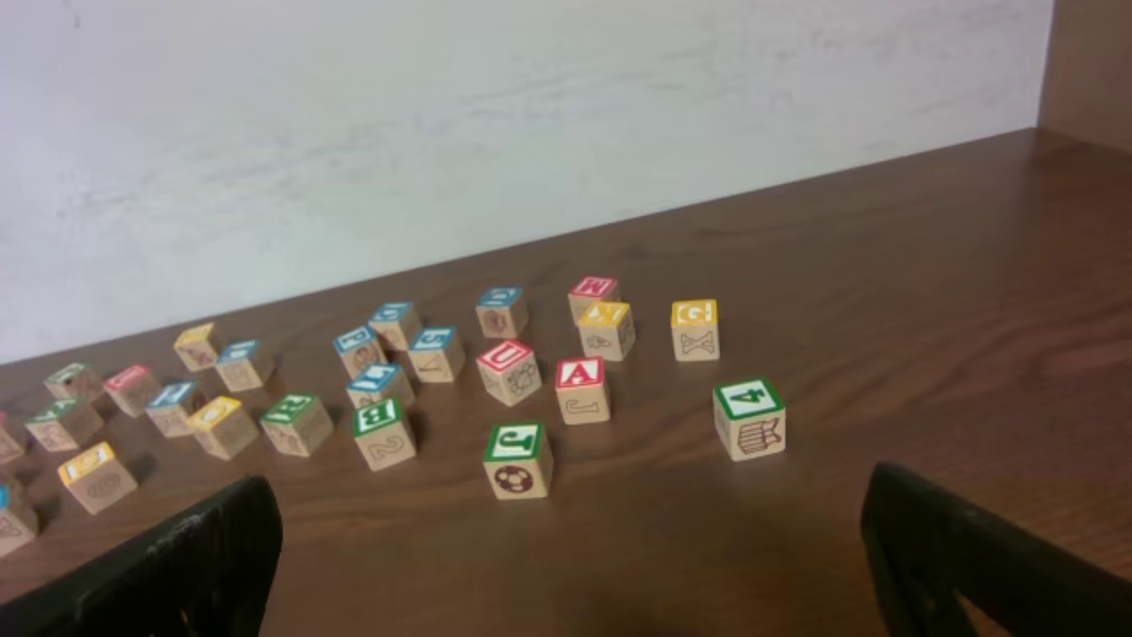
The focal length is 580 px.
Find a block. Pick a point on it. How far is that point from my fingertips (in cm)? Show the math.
Where the fingertips would meet: pixel (558, 526), depth: about 9.5 cm
Block: pixel (749, 404), depth: about 30.5 cm
Forward = object depth - fingertip depth = 30.5 - 9.5 = 21.0 cm
Right of the fingertips: about 10.1 cm
Down from the fingertips: about 1.2 cm
Total distance = sqrt(forward^2 + right^2 + down^2) = sqrt(21.0^2 + 10.1^2 + 1.2^2) = 23.3 cm
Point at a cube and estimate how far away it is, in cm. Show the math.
Pixel: (382, 434)
Edge pixels: (371, 405), (394, 464)
Apparent size = sqrt((394 - 371)^2 + (464 - 405)^2) = 63 px
True size: about 4.1 cm
Depth = focal length * true size / apparent size = 580 * 4.1 / 63 = 37.7 cm
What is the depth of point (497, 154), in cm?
58.2
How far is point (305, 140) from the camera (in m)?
0.56
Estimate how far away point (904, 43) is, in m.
0.57
